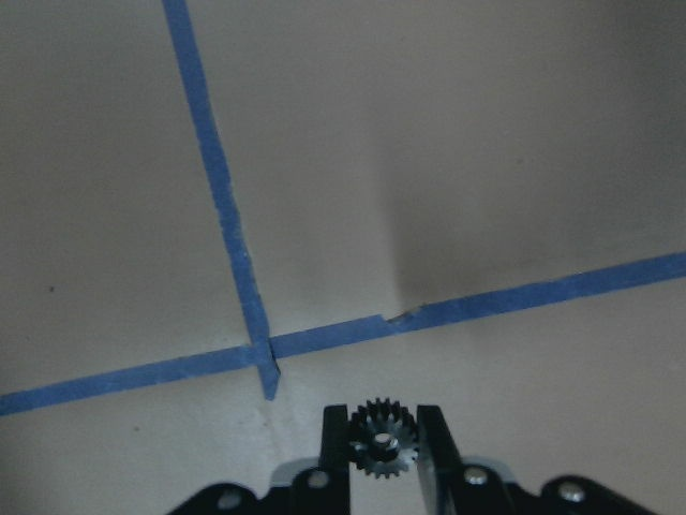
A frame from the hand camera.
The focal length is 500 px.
<question>Is the separation between the spot at pixel column 433, row 234 and the camera under 40 cm? Write 1 for yes and 0 for no.</question>
<answer>1</answer>
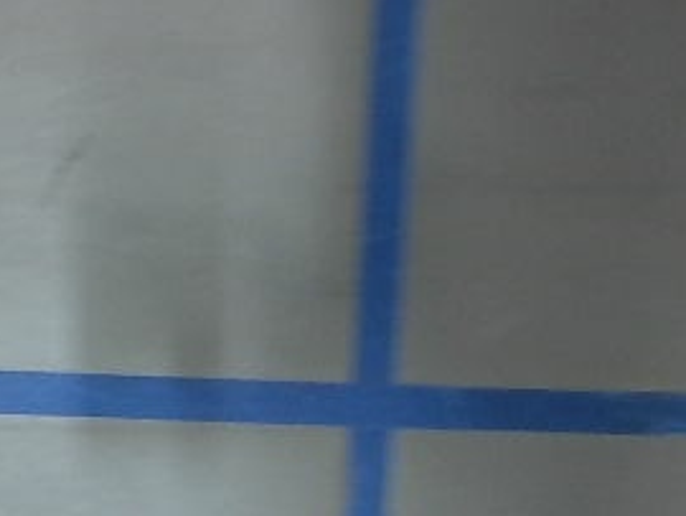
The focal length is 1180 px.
<question>Is the separation between the spot at pixel column 514, row 252 and the camera under 20 cm? Write 1 for yes and 0 for no.</question>
<answer>0</answer>
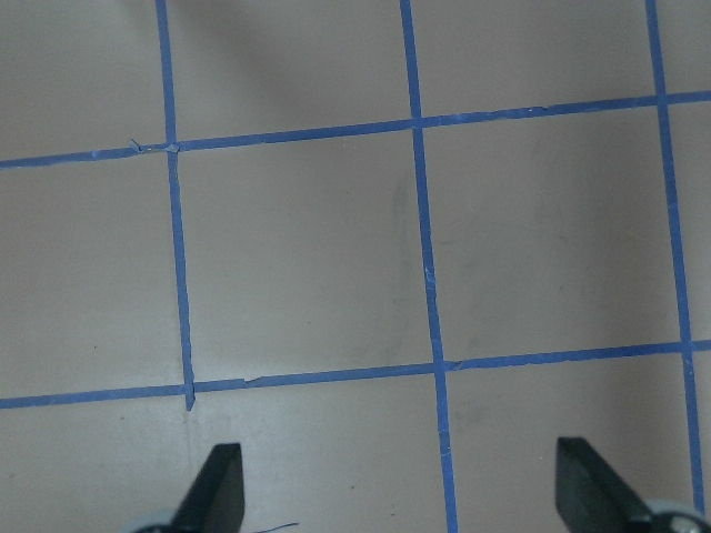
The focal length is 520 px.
<question>Is the separation between the spot at pixel column 548, row 126 and the camera under 92 cm? Write 1 for yes and 0 for no.</question>
<answer>1</answer>
